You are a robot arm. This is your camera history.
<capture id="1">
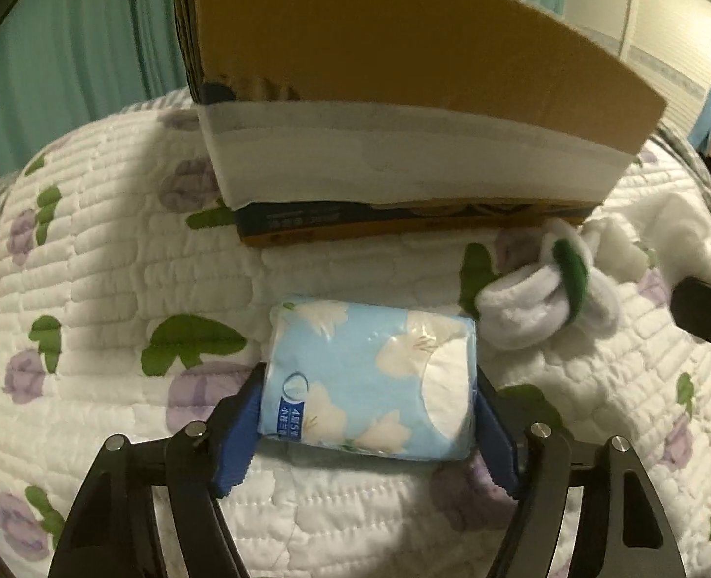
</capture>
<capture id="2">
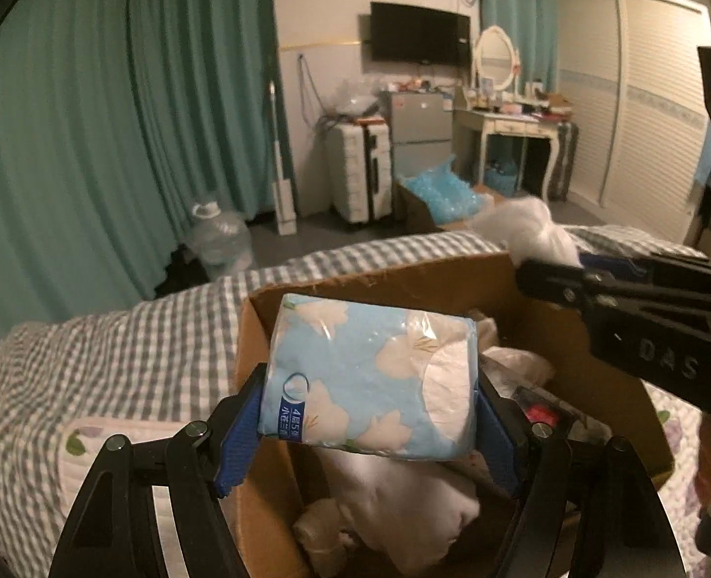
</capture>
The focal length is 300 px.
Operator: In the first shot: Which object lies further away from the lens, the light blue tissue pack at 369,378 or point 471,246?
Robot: Point 471,246, by depth.
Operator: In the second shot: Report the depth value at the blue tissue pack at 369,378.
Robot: Maybe 8.6 cm.
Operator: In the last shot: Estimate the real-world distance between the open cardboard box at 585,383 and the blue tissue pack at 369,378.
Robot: That's roughly 16.7 cm.
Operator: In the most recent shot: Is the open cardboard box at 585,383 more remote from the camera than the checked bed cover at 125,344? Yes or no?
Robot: No
